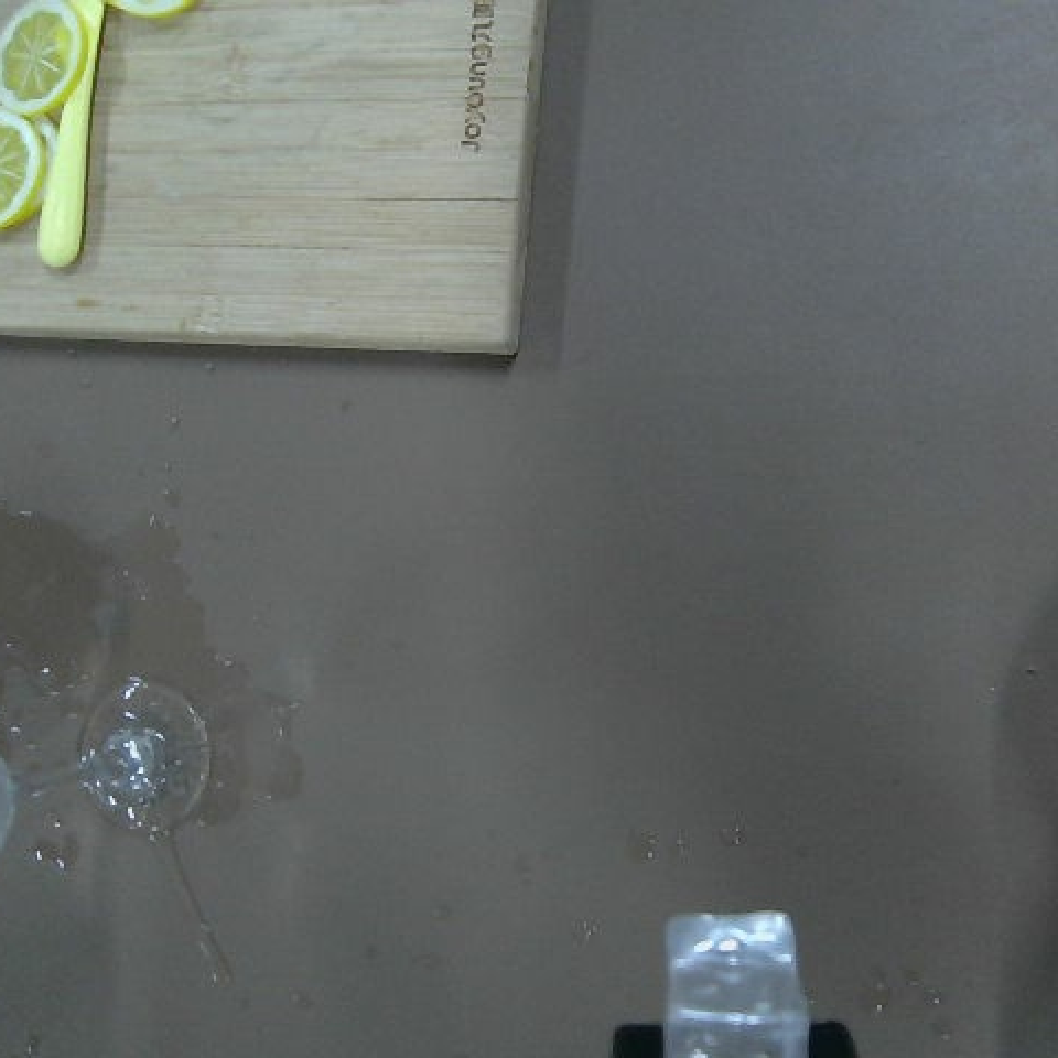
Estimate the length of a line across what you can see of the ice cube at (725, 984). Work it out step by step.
True size ≈ 1.9 cm
Edges: (666, 984), (801, 984)
Apparent size = 801 - 666 = 135 px
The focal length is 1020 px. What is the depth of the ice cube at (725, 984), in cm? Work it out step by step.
Distance from the camera = focal length * true size / apparent size = 1020 * 1.9 / 135 = 14.4 cm
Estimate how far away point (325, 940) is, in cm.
45.3
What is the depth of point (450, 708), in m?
0.448
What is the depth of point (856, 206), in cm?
42.3
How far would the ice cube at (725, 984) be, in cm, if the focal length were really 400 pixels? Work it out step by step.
Distance from the camera = focal length * true size / apparent size = 400 * 1.9 / 135 = 5.6 cm
